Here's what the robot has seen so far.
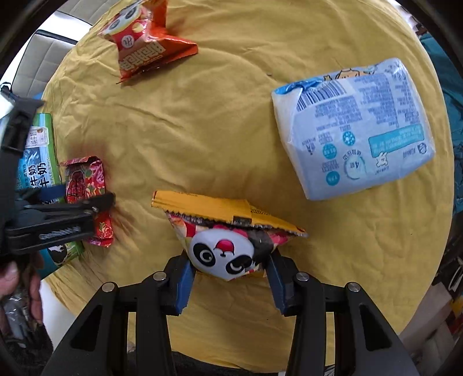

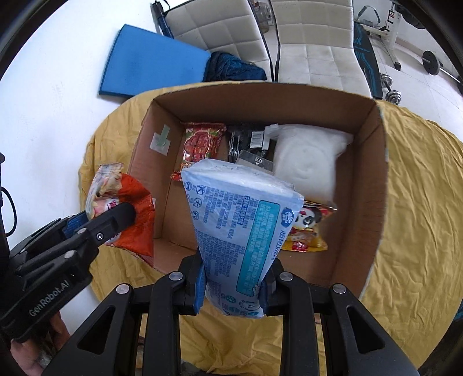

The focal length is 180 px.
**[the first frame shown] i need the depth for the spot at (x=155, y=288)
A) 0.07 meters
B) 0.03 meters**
A

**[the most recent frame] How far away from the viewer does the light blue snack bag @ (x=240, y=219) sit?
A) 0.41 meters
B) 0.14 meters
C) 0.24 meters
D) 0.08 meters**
D

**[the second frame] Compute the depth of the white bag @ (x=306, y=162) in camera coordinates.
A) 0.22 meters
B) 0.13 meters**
A

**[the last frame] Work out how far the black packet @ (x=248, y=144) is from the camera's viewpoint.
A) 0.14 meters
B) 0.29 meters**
B

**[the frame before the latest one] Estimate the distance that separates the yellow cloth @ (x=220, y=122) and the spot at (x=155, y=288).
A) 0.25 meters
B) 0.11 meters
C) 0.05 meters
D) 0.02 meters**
B

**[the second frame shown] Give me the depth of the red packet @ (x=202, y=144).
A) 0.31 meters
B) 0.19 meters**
A

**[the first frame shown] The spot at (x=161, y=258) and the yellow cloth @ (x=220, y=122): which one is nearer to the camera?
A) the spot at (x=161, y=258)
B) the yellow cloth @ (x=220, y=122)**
B

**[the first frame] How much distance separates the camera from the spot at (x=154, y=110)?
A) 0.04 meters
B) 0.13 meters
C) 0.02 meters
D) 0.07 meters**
B

